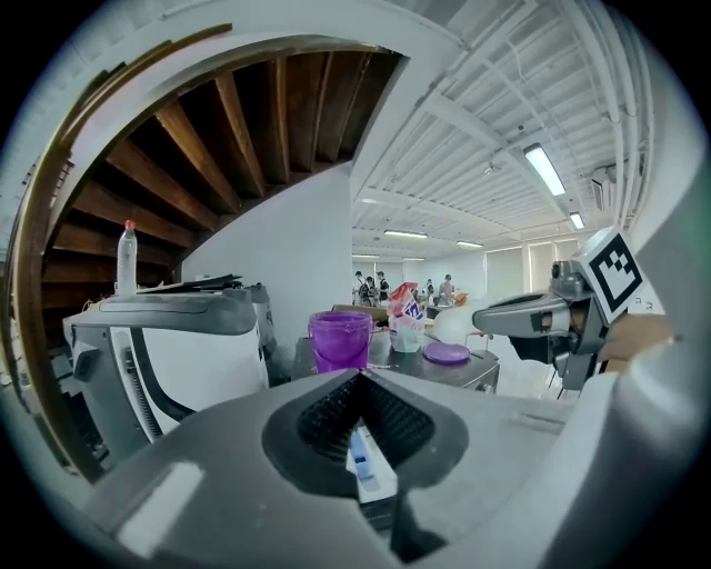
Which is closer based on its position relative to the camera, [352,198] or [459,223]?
[352,198]

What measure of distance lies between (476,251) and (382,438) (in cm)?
602.2

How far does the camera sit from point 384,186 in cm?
228.1

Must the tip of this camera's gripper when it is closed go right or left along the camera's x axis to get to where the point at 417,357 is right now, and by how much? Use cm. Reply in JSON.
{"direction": "right", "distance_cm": 19.3}

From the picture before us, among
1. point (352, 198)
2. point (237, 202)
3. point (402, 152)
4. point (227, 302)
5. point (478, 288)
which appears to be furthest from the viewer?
point (478, 288)

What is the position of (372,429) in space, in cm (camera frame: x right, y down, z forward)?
(1.0, 9.0, 8.6)

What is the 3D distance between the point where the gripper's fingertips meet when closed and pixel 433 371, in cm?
41.2

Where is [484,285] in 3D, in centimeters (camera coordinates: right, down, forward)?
(383.4, -2.4, 430.4)

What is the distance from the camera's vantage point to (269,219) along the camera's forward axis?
1418 millimetres

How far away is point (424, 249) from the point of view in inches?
180.21

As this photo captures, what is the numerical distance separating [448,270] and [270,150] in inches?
209.70

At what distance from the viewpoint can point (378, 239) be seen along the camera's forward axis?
421.5 centimetres

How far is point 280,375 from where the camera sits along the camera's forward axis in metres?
1.413

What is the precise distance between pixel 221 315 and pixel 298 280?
1233 mm

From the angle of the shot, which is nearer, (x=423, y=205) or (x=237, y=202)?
(x=237, y=202)

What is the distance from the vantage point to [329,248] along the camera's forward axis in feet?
5.476

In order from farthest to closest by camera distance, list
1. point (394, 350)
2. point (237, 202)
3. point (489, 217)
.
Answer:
point (489, 217)
point (237, 202)
point (394, 350)

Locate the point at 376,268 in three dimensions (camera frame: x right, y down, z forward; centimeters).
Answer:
(57.1, -50.7, 481.8)

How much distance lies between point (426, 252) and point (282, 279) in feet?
13.937

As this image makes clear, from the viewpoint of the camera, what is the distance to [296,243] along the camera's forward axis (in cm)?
153.7

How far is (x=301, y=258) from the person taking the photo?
5.148 feet

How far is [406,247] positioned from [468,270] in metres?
2.172

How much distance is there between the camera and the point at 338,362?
0.370 metres

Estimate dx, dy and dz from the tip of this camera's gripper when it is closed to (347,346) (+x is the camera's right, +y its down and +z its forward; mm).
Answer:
(-29, 84, 258)

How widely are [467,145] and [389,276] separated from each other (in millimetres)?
3844

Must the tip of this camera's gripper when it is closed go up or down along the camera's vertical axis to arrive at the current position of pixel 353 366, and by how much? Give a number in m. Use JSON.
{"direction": "down", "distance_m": 0.140}

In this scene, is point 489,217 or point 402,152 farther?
point 489,217
